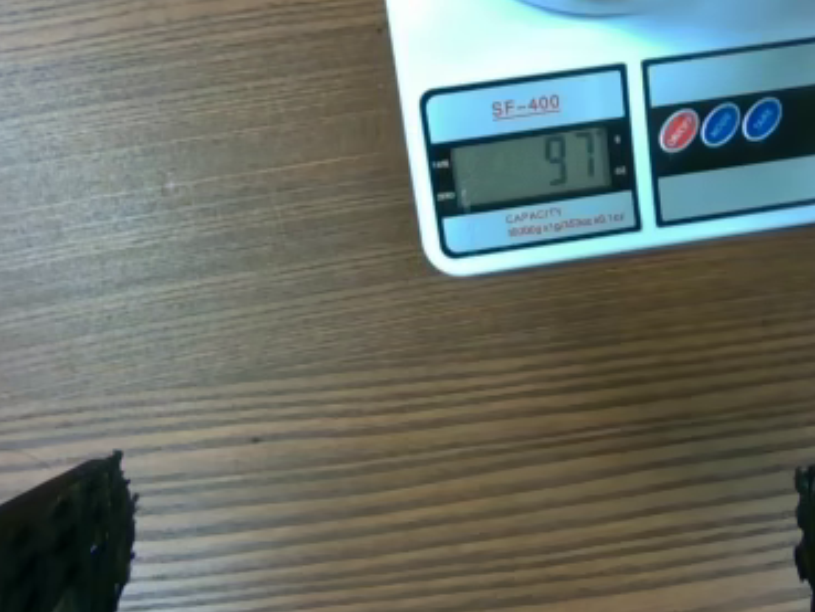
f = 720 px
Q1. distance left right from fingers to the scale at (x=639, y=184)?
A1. 2.1 inches to the right

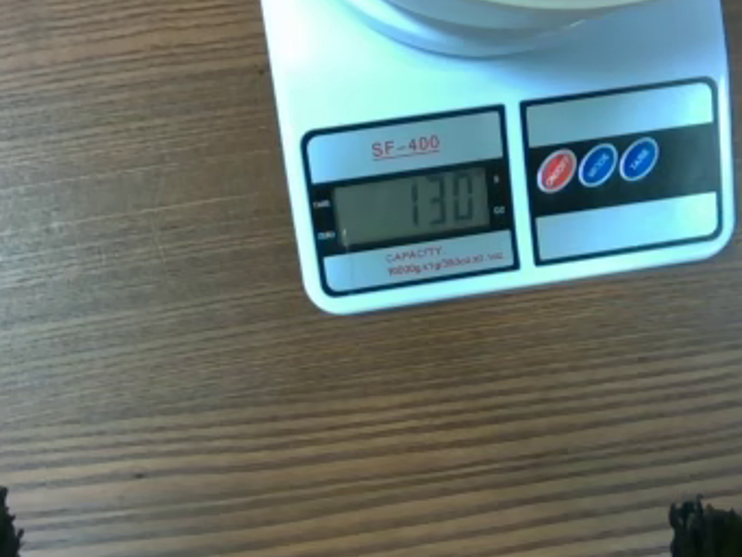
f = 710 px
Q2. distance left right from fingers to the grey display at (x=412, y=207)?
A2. 0.7 inches to the right

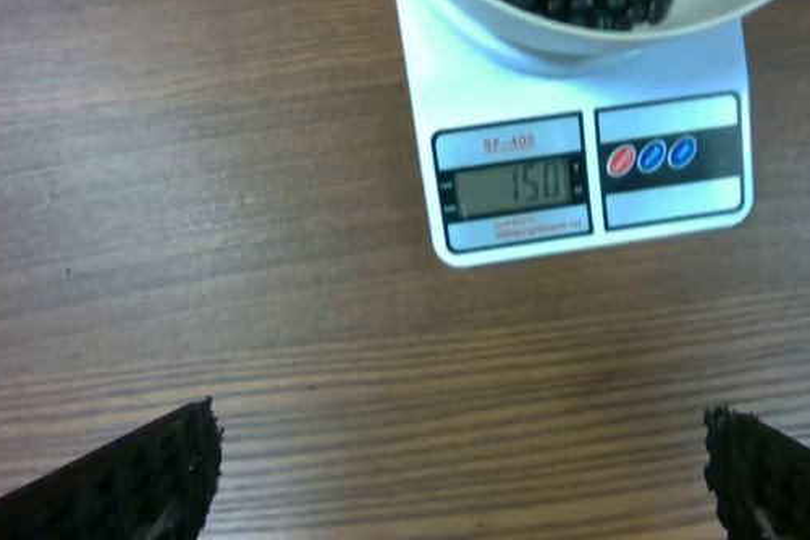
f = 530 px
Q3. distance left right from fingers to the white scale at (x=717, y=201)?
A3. 4.5 inches to the right

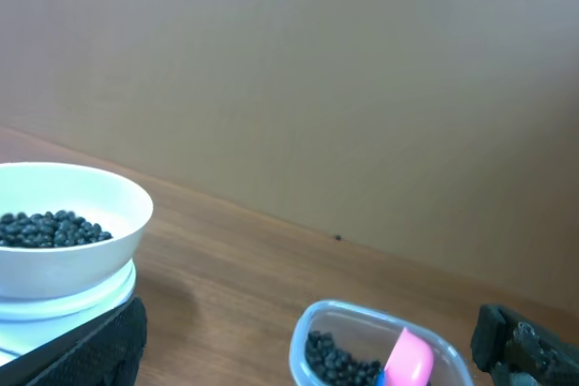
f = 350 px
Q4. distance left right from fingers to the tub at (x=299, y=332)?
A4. 0.6 inches to the left

